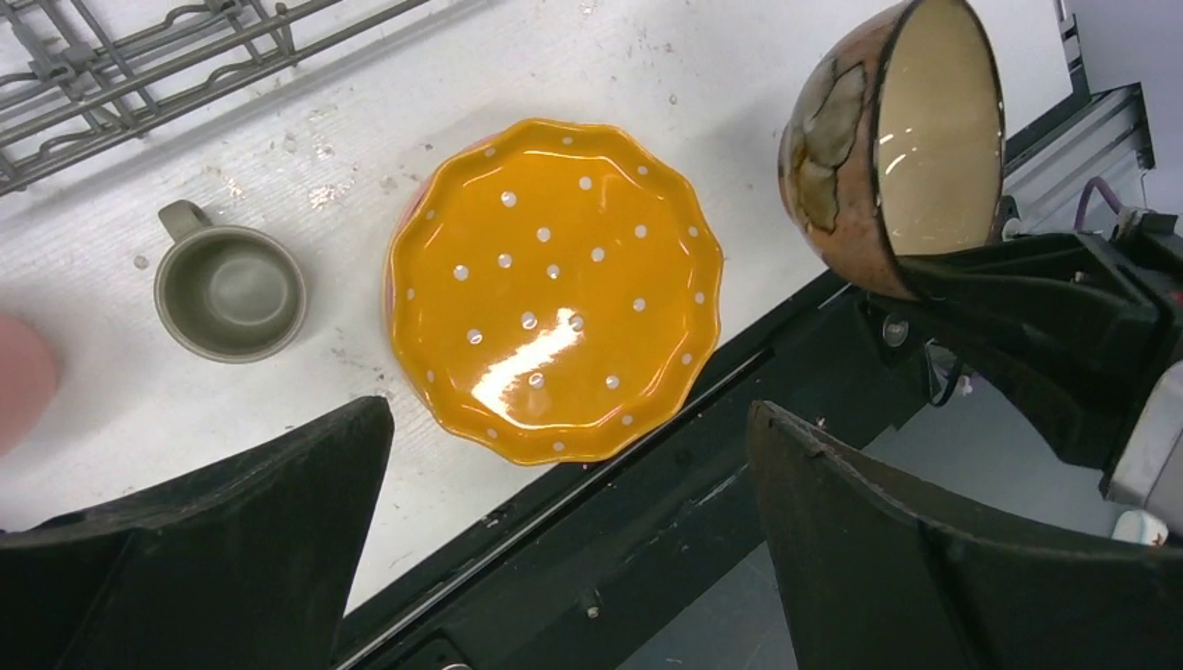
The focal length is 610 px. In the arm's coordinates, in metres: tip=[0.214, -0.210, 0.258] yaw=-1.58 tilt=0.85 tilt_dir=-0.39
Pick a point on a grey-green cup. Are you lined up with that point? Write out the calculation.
Grey-green cup: pixel (232, 293)
Spot straight below the gripper: (439, 333)
Offset right in the picture ≈ -0.106 m
Offset up in the picture ≈ 0.021 m
Picture right, in the arm's axes = (cos(yaw), sin(yaw)) = (cos(-1.58), sin(-1.58)) = (-0.009, -1.000)
Picture up, in the arm's axes = (-sin(yaw), cos(yaw)) = (1.000, -0.009)
Move = offset right × picture right + offset up × picture up = -0.106 × (-0.009, -1.000) + 0.021 × (1.000, -0.009) = (0.022, 0.106) m
New position = tip + move = (0.214, -0.210) + (0.022, 0.106) = (0.236, -0.104) m
Length of the move = √(0.022² + 0.106²) = 0.108 m
Lined up (within 0.02 m)? 0.108 ≥ 0.02, so no
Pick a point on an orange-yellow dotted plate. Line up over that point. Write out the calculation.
Orange-yellow dotted plate: pixel (555, 261)
Spot straight below the gripper: (439, 333)
Offset right in the picture ≈ 0.066 m
Offset up in the picture ≈ 0.041 m
Picture right, in the arm's axes = (cos(yaw), sin(yaw)) = (cos(-1.58), sin(-1.58)) = (-0.009, -1.000)
Picture up, in the arm's axes = (-sin(yaw), cos(yaw)) = (1.000, -0.009)
Move = offset right × picture right + offset up × picture up = 0.066 × (-0.009, -1.000) + 0.041 × (1.000, -0.009) = (0.040, -0.066) m
New position = tip + move = (0.214, -0.210) + (0.040, -0.066) = (0.254, -0.276) m
Length of the move = √(0.040² + (-0.066)²) = 0.077 m
Lined up before moving (within 0.02 m)? 0.077 ≥ 0.02, so no
